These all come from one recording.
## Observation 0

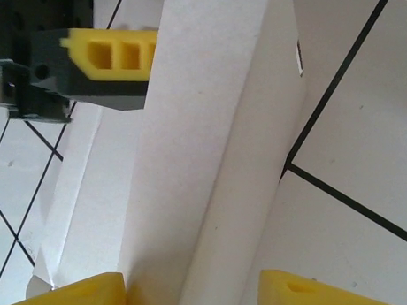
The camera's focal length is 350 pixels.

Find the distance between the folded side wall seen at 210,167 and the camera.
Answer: The photo places the folded side wall seen at 210,167 at a depth of 81 mm.
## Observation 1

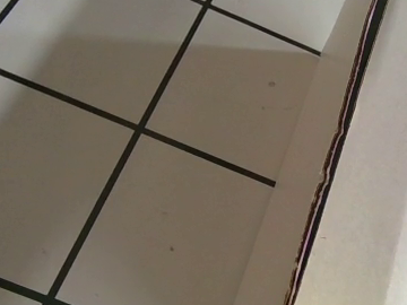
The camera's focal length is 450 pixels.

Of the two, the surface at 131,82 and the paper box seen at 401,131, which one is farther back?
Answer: Checking the surface at 131,82 against the paper box seen at 401,131, the farther from the camera turns out to be the surface at 131,82.
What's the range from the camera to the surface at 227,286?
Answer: The surface at 227,286 lies at roughly 227 mm from the camera.
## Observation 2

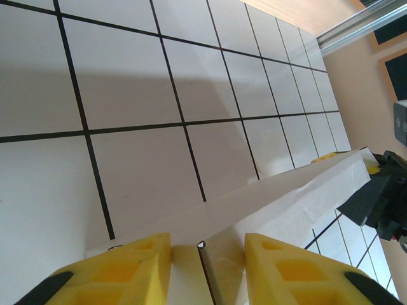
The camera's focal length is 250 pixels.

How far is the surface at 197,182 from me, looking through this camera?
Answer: The estimated depth of the surface at 197,182 from the camera is 258 mm.
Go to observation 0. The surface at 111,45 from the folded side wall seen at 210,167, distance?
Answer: The distance of the surface at 111,45 from the folded side wall seen at 210,167 is about 76 mm.
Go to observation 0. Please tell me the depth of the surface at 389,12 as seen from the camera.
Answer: From the lens, the surface at 389,12 is about 179 mm away.
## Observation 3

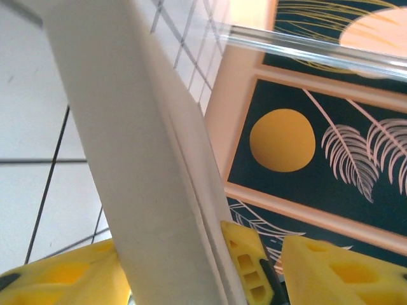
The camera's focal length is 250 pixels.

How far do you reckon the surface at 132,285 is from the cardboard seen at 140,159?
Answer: The distance separating the surface at 132,285 and the cardboard seen at 140,159 is roughly 41 mm.
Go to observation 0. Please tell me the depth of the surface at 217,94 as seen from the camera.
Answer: The surface at 217,94 lies at roughly 81 mm from the camera.
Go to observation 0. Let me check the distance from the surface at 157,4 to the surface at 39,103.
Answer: The distance separating the surface at 157,4 and the surface at 39,103 is roughly 156 mm.
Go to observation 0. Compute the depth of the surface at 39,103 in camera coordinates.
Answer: The camera is separated from the surface at 39,103 by 152 mm.
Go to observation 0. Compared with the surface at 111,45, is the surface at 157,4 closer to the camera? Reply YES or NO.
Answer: NO.
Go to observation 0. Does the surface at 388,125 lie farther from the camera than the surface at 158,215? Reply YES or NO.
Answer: YES.
